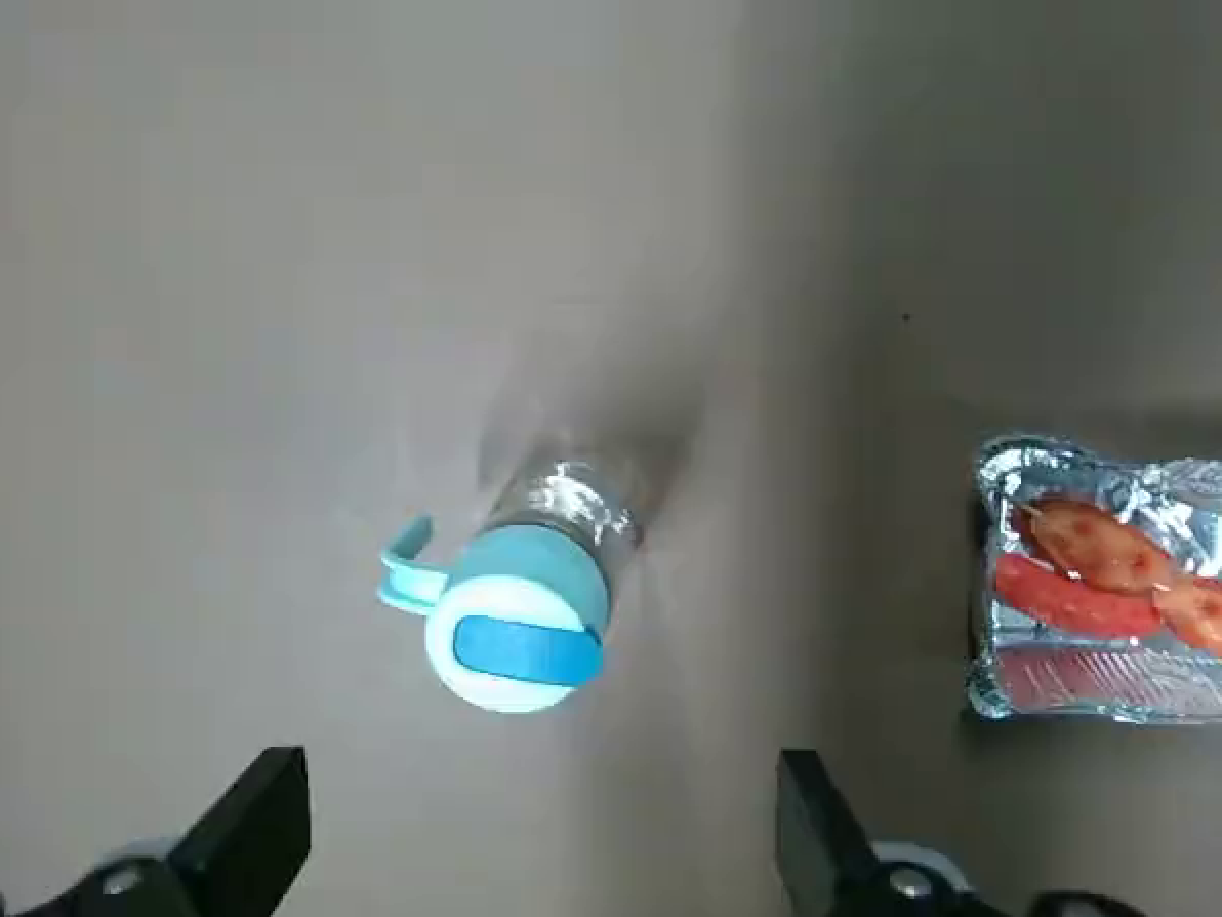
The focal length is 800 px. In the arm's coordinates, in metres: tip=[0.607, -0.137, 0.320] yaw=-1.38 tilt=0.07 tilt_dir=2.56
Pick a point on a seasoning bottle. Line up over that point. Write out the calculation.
Seasoning bottle: at (527, 608)
Where the gripper would land: (601, 539)
Error right in the image ≈ -0.022 m
Error up in the image ≈ -0.009 m
Image right, in the arm's axes = (cos(yaw), sin(yaw)) = (cos(-1.38), sin(-1.38)) = (0.190, -0.982)
Image up, in the arm's axes = (-sin(yaw), cos(yaw)) = (0.982, 0.190)
Move = error right · image right + error up · image up = -0.022 · (0.190, -0.982) + (-0.009) · (0.982, 0.190) = (-0.013, 0.020) m
New position = tip + move = (0.607, -0.137) + (-0.013, 0.020) = (0.594, -0.117) m
Length of the move = √((-0.013)² + 0.020²) = 0.024 m
Lined up before moving (within 0.02 m)? 0.024 ≥ 0.02, so no
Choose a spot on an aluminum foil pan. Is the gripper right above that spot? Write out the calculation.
Aluminum foil pan: at (1110, 608)
Where the gripper would land: (601, 539)
Error right in the image ≈ 0.289 m
Error up in the image ≈ -0.066 m
Image right, in the arm's axes = (cos(yaw), sin(yaw)) = (cos(-1.38), sin(-1.38)) = (0.190, -0.982)
Image up, in the arm's axes = (-sin(yaw), cos(yaw)) = (0.982, 0.190)
Move = error right · image right + error up · image up = 0.289 · (0.190, -0.982) + (-0.066) · (0.982, 0.190) = (-0.010, -0.296) m
New position = tip + move = (0.607, -0.137) + (-0.010, -0.296) = (0.597, -0.433) m
Length of the move = √((-0.010)² + (-0.296)²) = 0.296 m
Lined up (within 0.02 m)? 0.296 ≥ 0.02, so no
